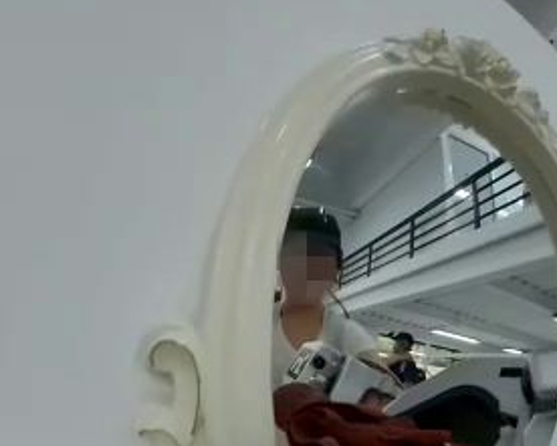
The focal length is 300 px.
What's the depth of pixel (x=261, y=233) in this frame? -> About 22.2 cm.
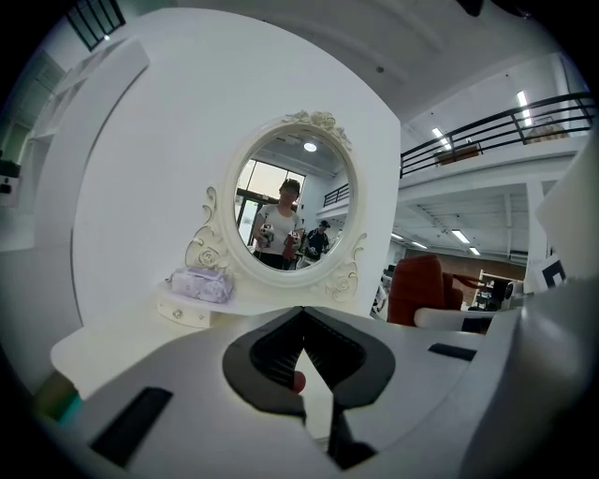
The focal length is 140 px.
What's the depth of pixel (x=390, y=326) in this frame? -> About 6.8 cm.
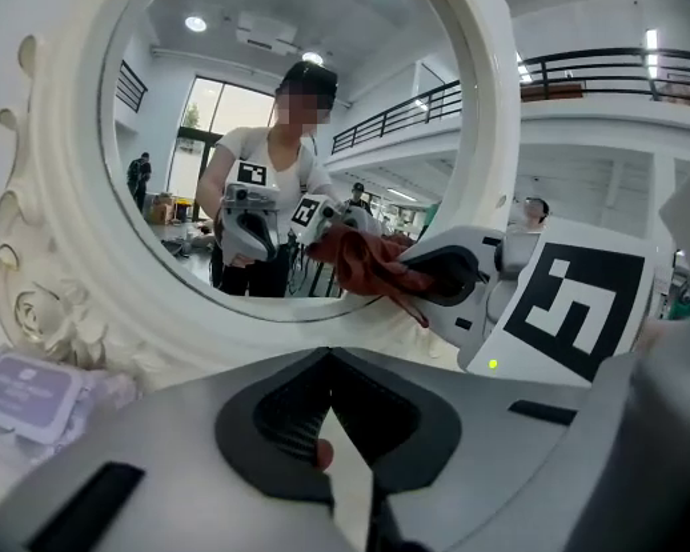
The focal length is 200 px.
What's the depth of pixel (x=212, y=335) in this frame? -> About 16.2 cm.
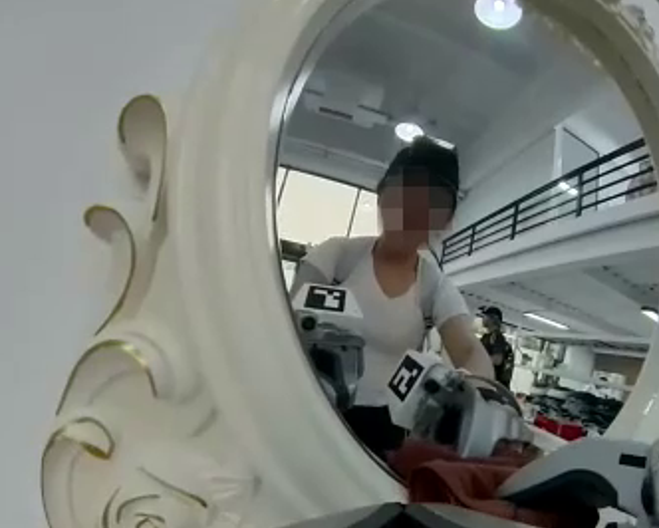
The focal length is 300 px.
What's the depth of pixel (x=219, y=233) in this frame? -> About 15.3 cm.
